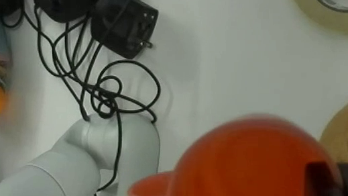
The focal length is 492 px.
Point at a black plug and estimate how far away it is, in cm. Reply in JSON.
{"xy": [122, 21], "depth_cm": 51.8}
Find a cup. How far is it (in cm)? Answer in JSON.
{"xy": [237, 178], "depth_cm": 17.5}
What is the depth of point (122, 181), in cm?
56.0
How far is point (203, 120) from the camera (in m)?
0.558
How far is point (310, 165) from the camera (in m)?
0.165
